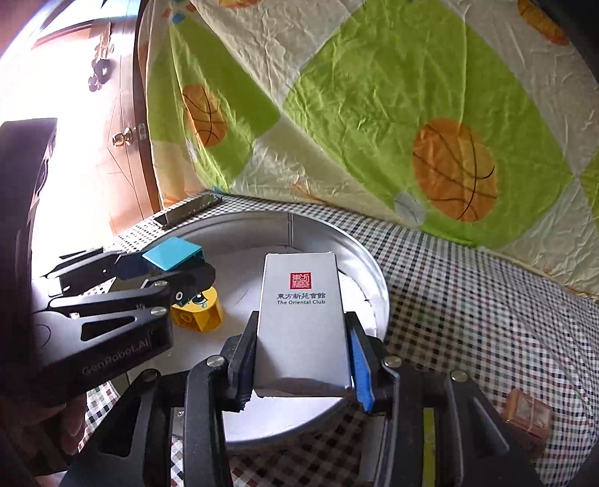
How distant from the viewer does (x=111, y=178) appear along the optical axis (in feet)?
2.37

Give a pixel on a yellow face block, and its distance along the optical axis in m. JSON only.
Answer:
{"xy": [196, 308], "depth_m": 0.193}

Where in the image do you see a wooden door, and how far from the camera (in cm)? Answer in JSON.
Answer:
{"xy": [123, 142], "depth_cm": 49.8}

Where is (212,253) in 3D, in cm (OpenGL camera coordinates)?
(-12.6, 0.7, -30.5)

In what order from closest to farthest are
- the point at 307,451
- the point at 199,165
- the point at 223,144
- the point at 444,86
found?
the point at 307,451
the point at 444,86
the point at 223,144
the point at 199,165

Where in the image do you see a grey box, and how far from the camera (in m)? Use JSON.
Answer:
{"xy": [302, 318], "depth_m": 0.103}

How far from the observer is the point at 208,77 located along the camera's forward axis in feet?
1.16

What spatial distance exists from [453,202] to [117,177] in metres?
1.11

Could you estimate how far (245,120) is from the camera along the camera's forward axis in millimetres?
396

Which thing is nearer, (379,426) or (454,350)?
(379,426)

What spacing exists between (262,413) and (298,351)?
0.10 meters

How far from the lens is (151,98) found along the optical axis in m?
0.41

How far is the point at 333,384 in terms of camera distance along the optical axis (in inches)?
3.21

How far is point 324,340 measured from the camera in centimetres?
9.5

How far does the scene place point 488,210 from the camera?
274 mm

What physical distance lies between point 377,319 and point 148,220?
510 mm

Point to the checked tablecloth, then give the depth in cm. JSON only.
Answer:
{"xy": [467, 285], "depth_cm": 26.5}

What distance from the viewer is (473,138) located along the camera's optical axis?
0.23 metres

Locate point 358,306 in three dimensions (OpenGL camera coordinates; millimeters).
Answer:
(58, -49, -227)

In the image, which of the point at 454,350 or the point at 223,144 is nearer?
the point at 454,350

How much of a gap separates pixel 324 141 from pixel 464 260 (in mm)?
311
